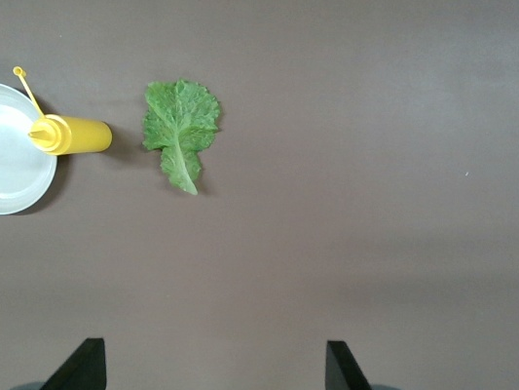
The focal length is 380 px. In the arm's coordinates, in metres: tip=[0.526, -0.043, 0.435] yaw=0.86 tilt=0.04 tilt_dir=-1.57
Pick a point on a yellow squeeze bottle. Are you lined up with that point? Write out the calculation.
Yellow squeeze bottle: at (76, 135)
Where the gripper would land: (242, 210)
Offset right in the image ≈ -0.201 m
Offset up in the image ≈ 0.114 m
Image right, in the arm's axes = (cos(yaw), sin(yaw)) = (cos(0.86), sin(0.86)) = (0.652, 0.758)
Image up, in the arm's axes = (-sin(yaw), cos(yaw)) = (-0.758, 0.652)
Move = offset right · image right + offset up · image up = -0.201 · (0.652, 0.758) + 0.114 · (-0.758, 0.652) = (-0.217, -0.078) m
New position = tip + move = (0.526, -0.043) + (-0.217, -0.078) = (0.309, -0.121) m
Length of the move = √((-0.217)² + (-0.078)²) = 0.231 m
Lined up (within 0.02 m)? 0.231 ≥ 0.02, so no
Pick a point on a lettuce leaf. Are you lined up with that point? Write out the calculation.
Lettuce leaf: at (180, 128)
Where the gripper would land: (242, 210)
Offset right in the image ≈ -0.089 m
Offset up in the image ≈ 0.128 m
Image right, in the arm's axes = (cos(yaw), sin(yaw)) = (cos(0.86), sin(0.86)) = (0.652, 0.758)
Image up, in the arm's axes = (-sin(yaw), cos(yaw)) = (-0.758, 0.652)
Move = offset right · image right + offset up · image up = -0.089 · (0.652, 0.758) + 0.128 · (-0.758, 0.652) = (-0.155, 0.016) m
New position = tip + move = (0.526, -0.043) + (-0.155, 0.016) = (0.371, -0.027) m
Length of the move = √((-0.155)² + 0.016²) = 0.156 m
Lined up (within 0.02 m)? 0.156 ≥ 0.02, so no
